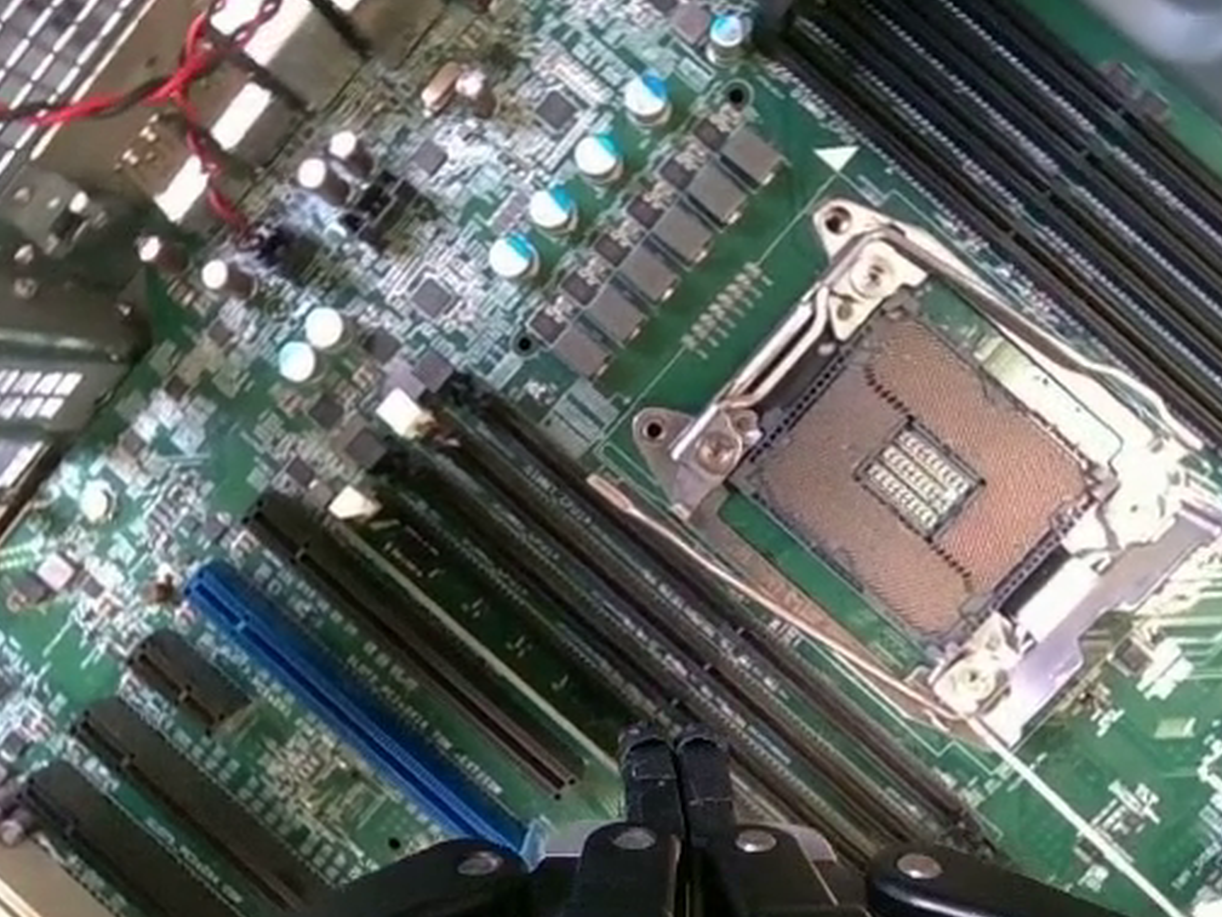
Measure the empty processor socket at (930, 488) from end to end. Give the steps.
Real size ≈ 5.9 cm
Endpoints: (808, 384), (1029, 572)
Size in the image = √((1029 − 808)² + (572 − 384)²) = 290 px
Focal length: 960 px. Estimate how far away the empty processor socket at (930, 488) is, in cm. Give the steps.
Depth = focal length × real size / size in the image = 960 × 5.9 / 290 = 19.5 cm
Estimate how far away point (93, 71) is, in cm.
16.9
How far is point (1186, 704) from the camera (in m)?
0.196
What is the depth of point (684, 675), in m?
0.204
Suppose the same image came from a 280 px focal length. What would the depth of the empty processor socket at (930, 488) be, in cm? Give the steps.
Depth = focal length × real size / size in the image = 280 × 5.9 / 290 = 5.7 cm
